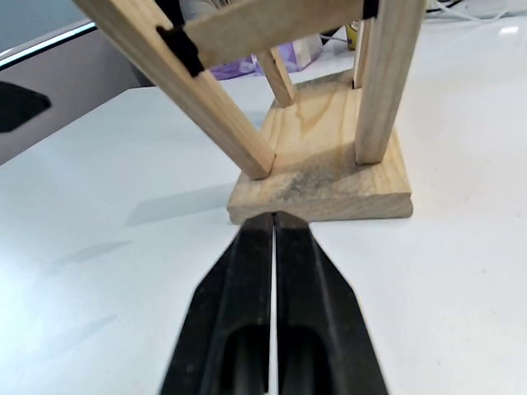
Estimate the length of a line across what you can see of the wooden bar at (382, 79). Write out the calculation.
True size ≈ 2.1 cm
Edge pixels: (366, 76), (403, 85)
Size in the image = √((403 − 366)² + (85 − 76)²) = 38 px
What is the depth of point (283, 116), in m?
0.29
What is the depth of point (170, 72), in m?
0.14
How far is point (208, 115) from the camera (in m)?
0.16
